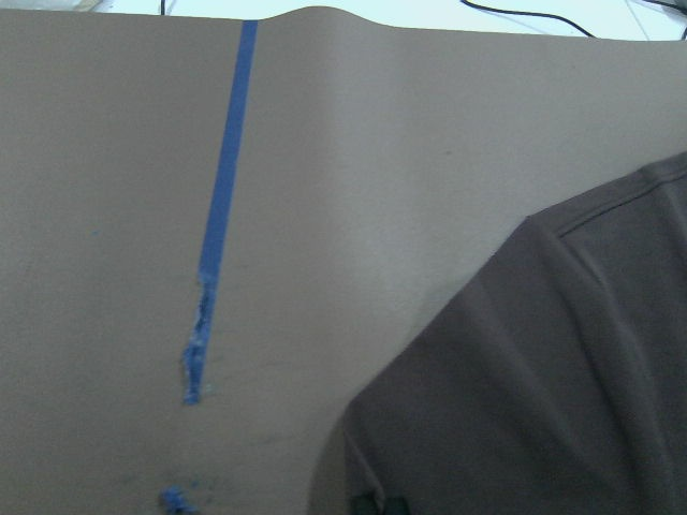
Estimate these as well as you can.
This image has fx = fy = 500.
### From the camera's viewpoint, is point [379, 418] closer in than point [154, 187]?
yes

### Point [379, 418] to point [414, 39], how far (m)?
approx. 0.255 meters

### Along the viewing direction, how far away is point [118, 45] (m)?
approx. 0.315 meters

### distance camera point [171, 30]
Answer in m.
approx. 0.326 meters

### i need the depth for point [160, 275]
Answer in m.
approx. 0.228 meters

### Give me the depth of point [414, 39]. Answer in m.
approx. 0.336 meters

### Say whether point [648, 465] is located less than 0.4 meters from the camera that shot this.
yes

